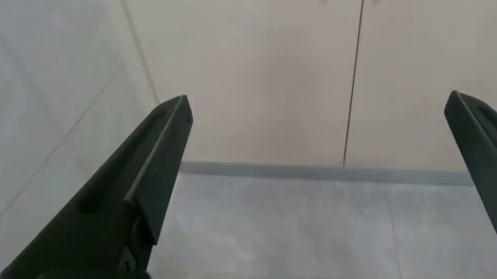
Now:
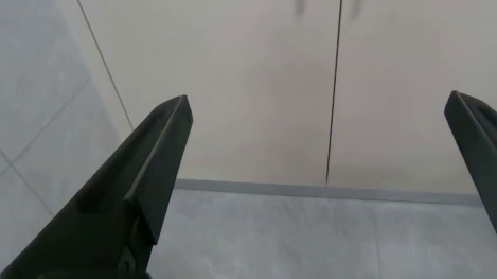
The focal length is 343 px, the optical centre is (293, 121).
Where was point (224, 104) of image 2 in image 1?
[249, 86]
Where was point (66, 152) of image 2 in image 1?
[102, 130]
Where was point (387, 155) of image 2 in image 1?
[401, 135]
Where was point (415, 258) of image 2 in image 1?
[428, 235]
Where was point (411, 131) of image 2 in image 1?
[425, 111]
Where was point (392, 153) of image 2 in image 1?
[407, 133]
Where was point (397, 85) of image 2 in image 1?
[414, 66]
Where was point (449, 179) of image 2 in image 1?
[460, 159]
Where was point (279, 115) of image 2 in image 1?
[301, 96]
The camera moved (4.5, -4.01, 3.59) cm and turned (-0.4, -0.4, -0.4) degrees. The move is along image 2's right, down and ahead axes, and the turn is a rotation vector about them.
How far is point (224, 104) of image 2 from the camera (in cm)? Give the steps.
Same point in image 1: (249, 86)
Lens distortion: small
Without the rotation = (249, 86) rotated by (0.4, 0.4, 0.4) degrees = (252, 83)
Shift in x = 252 - 224 = 28 px
Pixels from centre = 252 - 293 = -41 px
Depth = (focal length * move right - pixels from centre * move ahead) / shift = (343 * 4.5 - (-41) * 3.59) / 28 = (1543.5 - (-147.19)) / 28 = 1690.69 / 28 = 60.4 cm
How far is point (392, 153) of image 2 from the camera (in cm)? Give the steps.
Same point in image 1: (407, 133)
Lens distortion: small
Without the rotation = (407, 133) rotated by (0.4, 0.4, 0.4) degrees = (410, 131)
Shift in y = 131 - 153 = -22 px
Pixels from centre = 131 - 121 = 10 px
Depth = (focal length * move down - pixels from centre * move ahead) / shift = (343 * (-4.01) - 10 * 3.59) / (-22) = (-1375.43 - 35.9) / (-22) = -1411.33 / (-22) = 64.2 cm
